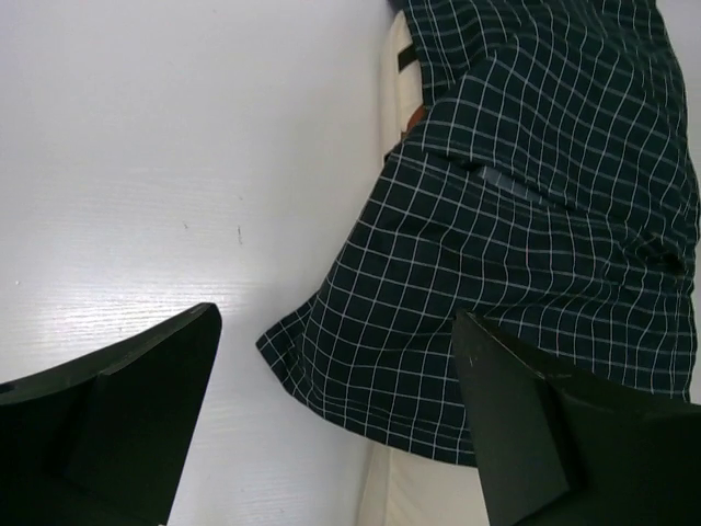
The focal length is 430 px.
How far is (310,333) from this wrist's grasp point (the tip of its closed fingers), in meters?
0.17

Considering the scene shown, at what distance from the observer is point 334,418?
310 millimetres

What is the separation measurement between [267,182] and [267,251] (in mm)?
62

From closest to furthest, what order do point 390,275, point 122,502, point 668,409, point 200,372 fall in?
1. point 668,409
2. point 122,502
3. point 200,372
4. point 390,275

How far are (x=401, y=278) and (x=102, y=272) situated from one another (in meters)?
0.24

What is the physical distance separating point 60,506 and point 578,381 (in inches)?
3.79

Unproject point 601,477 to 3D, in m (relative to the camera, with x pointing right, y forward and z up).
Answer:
(0.036, 0.061, -0.030)

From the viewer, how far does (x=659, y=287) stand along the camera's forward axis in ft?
1.14

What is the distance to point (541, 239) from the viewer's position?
0.31 meters

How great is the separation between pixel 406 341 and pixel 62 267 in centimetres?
27.4

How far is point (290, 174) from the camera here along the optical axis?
0.39 meters

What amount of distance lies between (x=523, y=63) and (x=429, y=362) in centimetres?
22.9

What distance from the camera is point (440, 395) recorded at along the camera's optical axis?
0.30 meters

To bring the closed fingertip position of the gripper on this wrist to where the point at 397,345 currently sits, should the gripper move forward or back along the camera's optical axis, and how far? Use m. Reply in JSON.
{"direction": "forward", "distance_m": 0.152}

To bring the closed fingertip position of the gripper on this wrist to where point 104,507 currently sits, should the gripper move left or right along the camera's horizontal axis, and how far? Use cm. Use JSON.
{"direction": "left", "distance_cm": 4.2}

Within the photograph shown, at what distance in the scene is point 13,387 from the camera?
0.08 metres

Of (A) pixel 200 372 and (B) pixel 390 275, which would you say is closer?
(A) pixel 200 372

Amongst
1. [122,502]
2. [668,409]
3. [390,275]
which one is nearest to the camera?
[668,409]

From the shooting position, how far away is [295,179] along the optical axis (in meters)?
0.39

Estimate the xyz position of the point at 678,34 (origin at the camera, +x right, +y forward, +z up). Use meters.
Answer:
(0.396, 0.515, 0.281)

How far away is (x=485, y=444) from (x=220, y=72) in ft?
1.24

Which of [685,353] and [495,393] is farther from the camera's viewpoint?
[685,353]

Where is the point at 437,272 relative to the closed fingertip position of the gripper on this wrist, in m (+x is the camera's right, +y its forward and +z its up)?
(0.065, 0.141, 0.013)

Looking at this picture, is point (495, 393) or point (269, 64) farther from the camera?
point (269, 64)

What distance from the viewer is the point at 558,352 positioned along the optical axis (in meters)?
0.32

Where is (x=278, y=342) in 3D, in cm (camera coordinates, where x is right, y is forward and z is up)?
(-6.1, 36.5, -6.4)

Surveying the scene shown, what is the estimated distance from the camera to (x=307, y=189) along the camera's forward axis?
38.8cm
